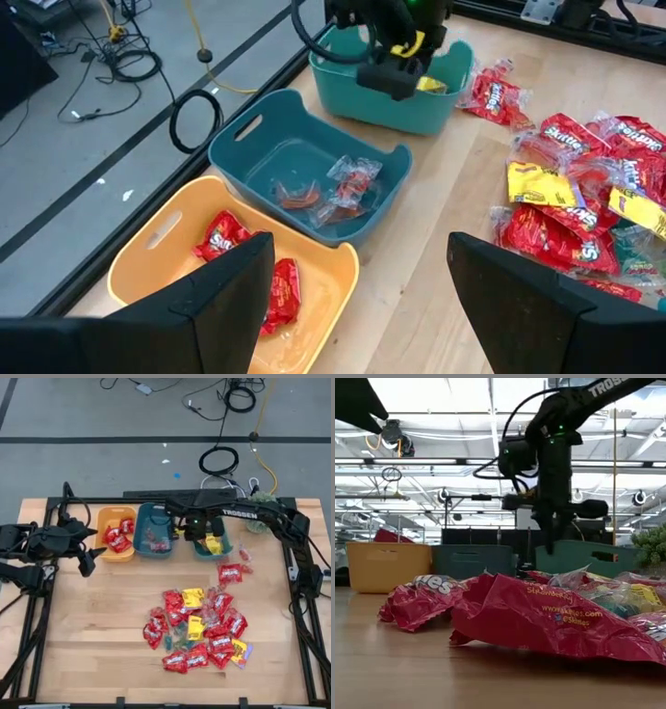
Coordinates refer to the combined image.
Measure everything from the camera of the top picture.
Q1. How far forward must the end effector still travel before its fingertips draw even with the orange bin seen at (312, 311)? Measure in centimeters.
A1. 18.7

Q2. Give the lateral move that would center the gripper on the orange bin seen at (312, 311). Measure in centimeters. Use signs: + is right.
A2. -3.5

